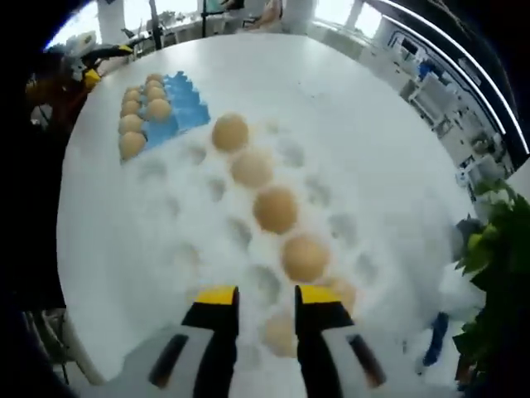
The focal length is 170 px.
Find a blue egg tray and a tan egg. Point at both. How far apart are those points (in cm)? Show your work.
Blue egg tray: pixel (190, 114), depth ≈ 21.4 cm
Tan egg: pixel (275, 209), depth ≈ 15.0 cm
Offset in the image plane ≈ 18.1 cm
Depth offset = 21.4 - 15.0 = 6.4 cm
Total distance = √(offset in the image plane² + depth offset²) = √(18.1² + 6.4²) = 19.2 cm
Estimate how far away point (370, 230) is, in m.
0.195
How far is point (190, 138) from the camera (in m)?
0.184
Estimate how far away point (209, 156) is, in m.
0.177
